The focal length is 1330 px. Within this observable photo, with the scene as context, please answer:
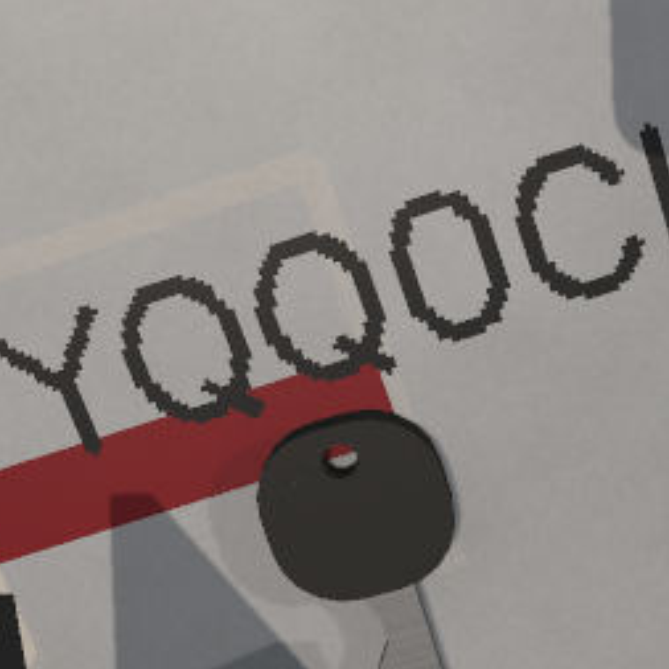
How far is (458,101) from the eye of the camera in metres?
0.137

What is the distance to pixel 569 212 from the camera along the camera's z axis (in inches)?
5.51

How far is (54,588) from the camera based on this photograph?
6.18 inches

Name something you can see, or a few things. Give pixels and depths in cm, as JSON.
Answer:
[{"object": "key", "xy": [382, 564], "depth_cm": 15.0}]

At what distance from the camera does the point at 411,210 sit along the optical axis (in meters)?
0.141

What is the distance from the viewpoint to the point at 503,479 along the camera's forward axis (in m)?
0.150

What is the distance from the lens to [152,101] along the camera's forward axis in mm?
140

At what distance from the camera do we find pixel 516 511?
0.151 metres
